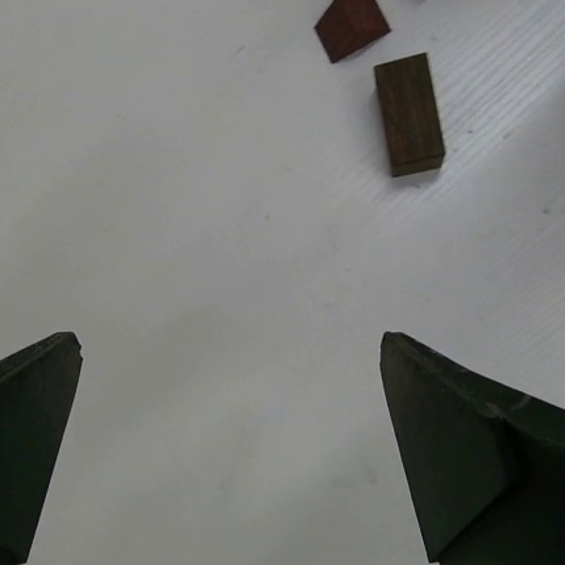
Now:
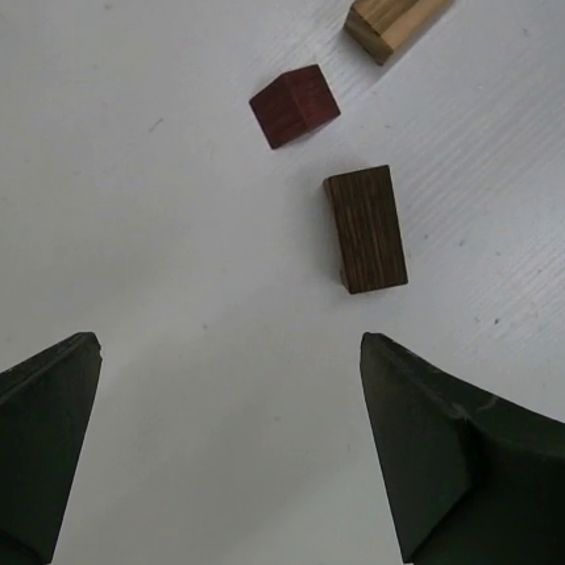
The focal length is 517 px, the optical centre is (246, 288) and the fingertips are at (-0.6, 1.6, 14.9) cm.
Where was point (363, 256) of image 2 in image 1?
[403, 130]
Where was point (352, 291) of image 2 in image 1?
[398, 171]
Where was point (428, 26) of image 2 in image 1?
out of view
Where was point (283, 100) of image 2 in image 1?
[340, 16]
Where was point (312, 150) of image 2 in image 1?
[367, 62]
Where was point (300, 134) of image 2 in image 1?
[356, 49]
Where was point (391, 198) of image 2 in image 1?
[429, 81]
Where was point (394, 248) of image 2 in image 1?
[431, 122]
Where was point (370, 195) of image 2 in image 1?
[410, 77]
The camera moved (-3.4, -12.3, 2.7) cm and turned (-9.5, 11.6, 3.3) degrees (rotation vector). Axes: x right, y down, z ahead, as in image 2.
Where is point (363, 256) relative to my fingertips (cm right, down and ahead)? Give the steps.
In image 1: (403, 130)
Lens distortion: small
With the camera's turn undone = (403, 130) rotated by (9.5, -11.6, -3.3) degrees = (288, 32)
Shift in y = 32 - 256 = -224 px
Pixels from centre = 32 - 288 = -256 px
Depth = (focal length · move down - pixels from centre · move ahead) / shift = (517 · (-12.3) - (-256) · 2.7) / (-224) = (-6359.1 - (-691.2)) / (-224) = -5667.9 / (-224) = 25.3 cm
Right of the camera = (x - centre x) · depth / focal length = (363 - 246) · 25.3 / 517 = 5.7 cm
Down from the camera = (y - centre y) · depth / focal length = (256 - 288) · 25.3 / 517 = -1.6 cm
Offset = (right, down, depth) - fingertips = (5.7, -1.6, 25.3) - (-0.6, 1.6, 14.9) = (6.3, -3.2, 10.4) cm
Between the fingers? no
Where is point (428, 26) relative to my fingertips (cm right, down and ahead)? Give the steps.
In image 1: out of view, so can't triangulate
Depth by eye ≈ 26.2 cm
Right of the camera ≈ 9.4 cm
Down from the camera ≈ -13.4 cm
Offset = (right, down, depth) - fingertips = (9.4, -13.4, 26.2) - (-0.6, 1.6, 14.9) = (10.0, -15.0, 11.3) cm
Between the fingers? no
